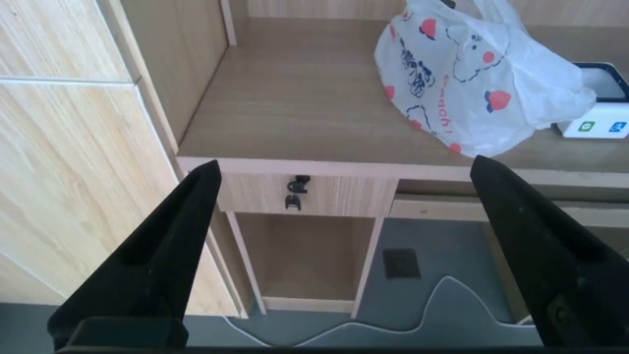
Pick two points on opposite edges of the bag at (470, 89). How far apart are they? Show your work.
Actual size ≈ 16.1 cm
Edge pixels: (433, 135), (522, 26)
Size in the image = √((522 − 433)² + (135 − 26)²) = 141 px
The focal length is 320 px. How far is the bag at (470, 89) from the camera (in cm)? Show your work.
Depth = focal length × actual size / size in the image = 320 × 16.1 / 141 = 36.5 cm
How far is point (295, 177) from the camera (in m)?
0.495
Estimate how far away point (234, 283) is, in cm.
80.1
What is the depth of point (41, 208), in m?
0.560
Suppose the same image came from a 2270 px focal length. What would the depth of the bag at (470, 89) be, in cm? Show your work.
Depth = focal length × actual size / size in the image = 2270 × 16.1 / 141 = 259.2 cm
